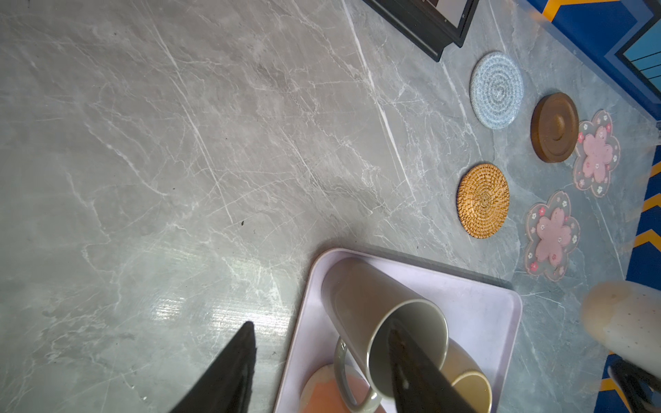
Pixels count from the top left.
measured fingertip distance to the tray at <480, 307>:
39 centimetres.
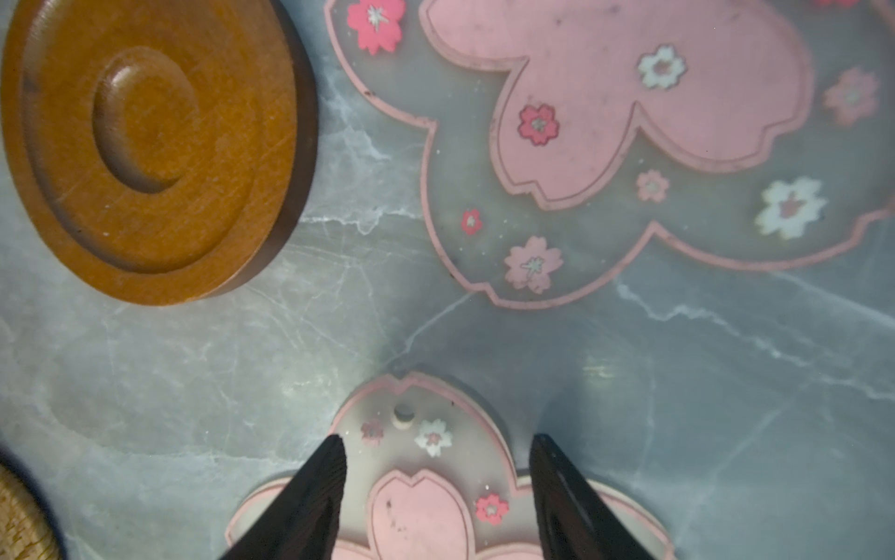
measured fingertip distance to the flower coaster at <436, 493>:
2 centimetres.
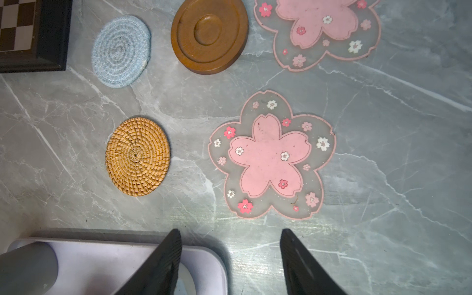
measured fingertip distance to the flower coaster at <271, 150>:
13 centimetres.
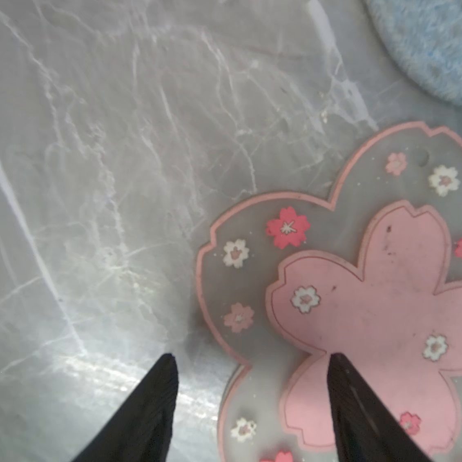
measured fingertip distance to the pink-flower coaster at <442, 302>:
8 centimetres.
